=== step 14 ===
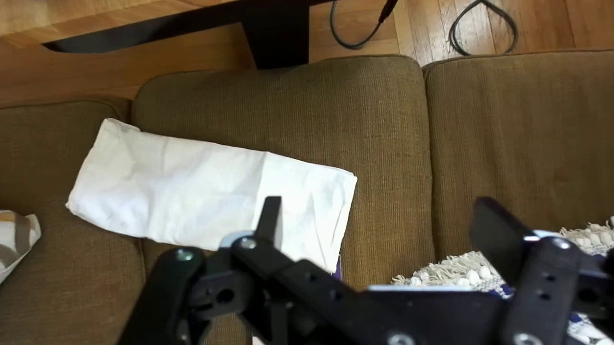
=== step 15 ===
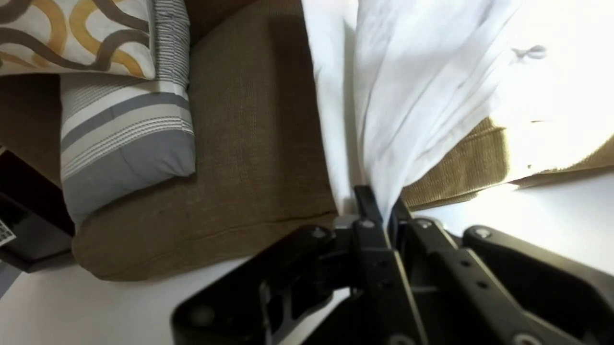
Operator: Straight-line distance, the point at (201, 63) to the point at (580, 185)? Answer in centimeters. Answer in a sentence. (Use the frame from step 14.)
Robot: The 3D distance between the point at (201, 63) and the point at (580, 185) comes to 105.3 cm.
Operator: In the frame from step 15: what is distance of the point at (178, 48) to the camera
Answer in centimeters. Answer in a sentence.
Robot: Along the camera's viewing axis, the point at (178, 48) is 67.8 cm out.
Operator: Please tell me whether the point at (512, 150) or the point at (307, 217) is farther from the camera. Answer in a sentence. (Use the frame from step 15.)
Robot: Given the point at (512, 150) and the point at (307, 217), the farther one from the lens is the point at (307, 217).
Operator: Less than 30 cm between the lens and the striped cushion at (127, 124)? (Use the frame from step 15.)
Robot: No
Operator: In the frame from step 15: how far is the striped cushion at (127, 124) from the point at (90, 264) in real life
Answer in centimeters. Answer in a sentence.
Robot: From the point at (90, 264) to the striped cushion at (127, 124) it is 33.4 cm.
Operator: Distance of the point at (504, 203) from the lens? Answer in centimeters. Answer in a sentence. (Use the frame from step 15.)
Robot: In camera coordinates, the point at (504, 203) has a depth of 56.7 cm.
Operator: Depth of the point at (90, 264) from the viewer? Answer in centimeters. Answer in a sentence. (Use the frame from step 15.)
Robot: The camera is separated from the point at (90, 264) by 71.5 cm.
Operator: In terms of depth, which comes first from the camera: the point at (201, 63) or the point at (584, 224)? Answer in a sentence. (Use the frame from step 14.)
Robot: Depth-wise, of the point at (201, 63) and the point at (584, 224), the nearer is the point at (584, 224).
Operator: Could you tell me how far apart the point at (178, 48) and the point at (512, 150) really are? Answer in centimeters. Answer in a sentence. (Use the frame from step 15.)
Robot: From the point at (178, 48) to the point at (512, 150) it is 60.1 cm.
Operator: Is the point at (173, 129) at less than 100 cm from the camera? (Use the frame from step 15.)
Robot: Yes
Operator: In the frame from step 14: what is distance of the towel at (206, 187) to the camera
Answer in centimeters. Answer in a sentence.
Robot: The towel at (206, 187) has a depth from the camera of 59.8 cm.
